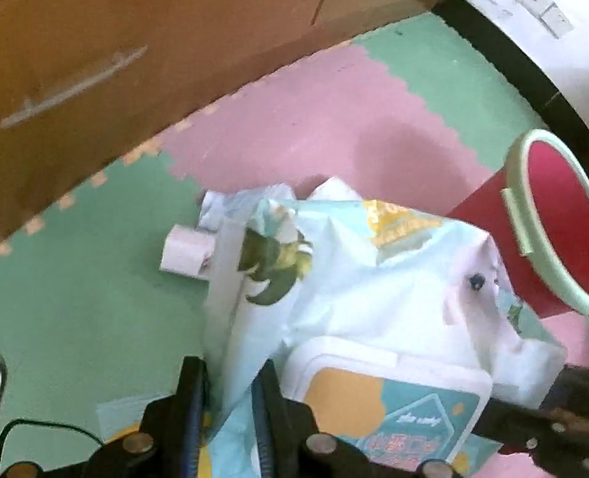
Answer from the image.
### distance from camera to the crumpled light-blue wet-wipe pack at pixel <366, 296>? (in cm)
Depth: 13.5 centimetres.

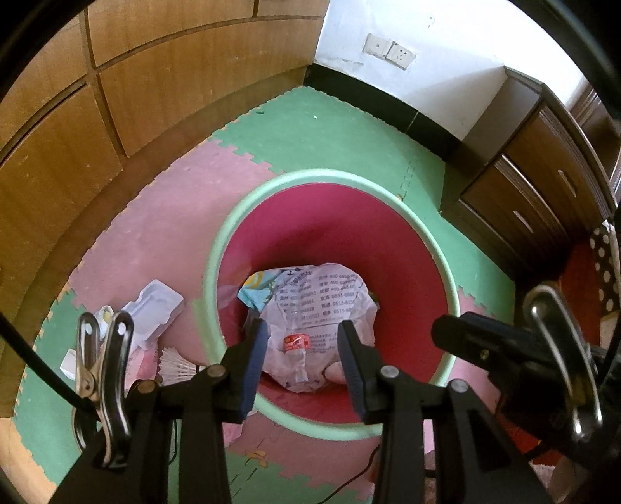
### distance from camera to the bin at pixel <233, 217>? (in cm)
Depth: 19.1 centimetres.

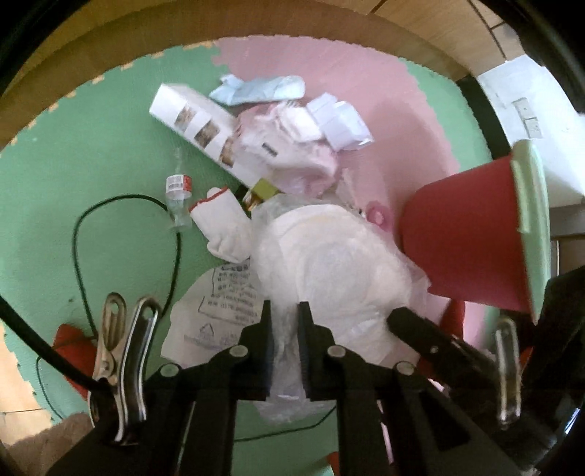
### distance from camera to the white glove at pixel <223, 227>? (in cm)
Depth: 24.0 centimetres.

